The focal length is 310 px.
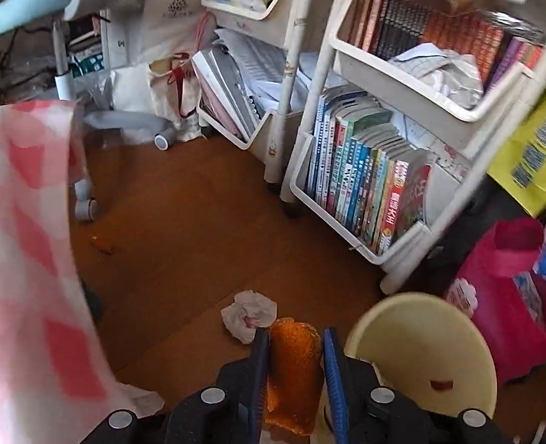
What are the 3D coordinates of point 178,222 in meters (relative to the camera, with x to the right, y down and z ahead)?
(-0.211, -0.002, 0.667)

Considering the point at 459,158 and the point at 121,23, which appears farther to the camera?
the point at 121,23

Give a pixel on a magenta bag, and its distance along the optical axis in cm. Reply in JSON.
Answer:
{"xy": [518, 314], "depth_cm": 28.3}

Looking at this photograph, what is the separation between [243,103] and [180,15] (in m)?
0.304

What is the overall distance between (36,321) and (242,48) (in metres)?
0.702

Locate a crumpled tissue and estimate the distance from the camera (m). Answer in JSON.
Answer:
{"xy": [249, 314], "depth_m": 0.550}

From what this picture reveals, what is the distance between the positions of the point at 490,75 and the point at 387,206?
31.7cm

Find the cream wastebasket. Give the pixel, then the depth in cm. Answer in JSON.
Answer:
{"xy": [424, 314], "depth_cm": 35.3}

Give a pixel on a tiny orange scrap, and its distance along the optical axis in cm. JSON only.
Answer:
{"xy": [102, 245], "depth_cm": 59.1}

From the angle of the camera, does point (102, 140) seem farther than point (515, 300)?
Yes

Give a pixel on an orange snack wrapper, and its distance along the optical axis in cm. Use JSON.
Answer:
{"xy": [293, 378], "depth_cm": 10.2}

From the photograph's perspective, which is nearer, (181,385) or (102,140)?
(181,385)

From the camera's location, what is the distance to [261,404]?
0.075 meters

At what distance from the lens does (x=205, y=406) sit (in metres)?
0.068

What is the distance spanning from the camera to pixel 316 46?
53.1 centimetres

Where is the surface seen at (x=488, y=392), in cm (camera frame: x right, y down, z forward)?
(27.1, 20.8, 27.0)

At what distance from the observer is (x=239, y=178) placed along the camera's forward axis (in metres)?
0.783

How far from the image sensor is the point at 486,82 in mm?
301

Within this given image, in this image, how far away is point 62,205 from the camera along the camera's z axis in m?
0.243

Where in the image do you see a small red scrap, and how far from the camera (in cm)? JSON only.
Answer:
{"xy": [442, 384], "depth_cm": 36.0}

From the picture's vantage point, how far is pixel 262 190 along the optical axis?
0.766 m

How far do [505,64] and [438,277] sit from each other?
1.609 ft

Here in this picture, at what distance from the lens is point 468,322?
1.091ft
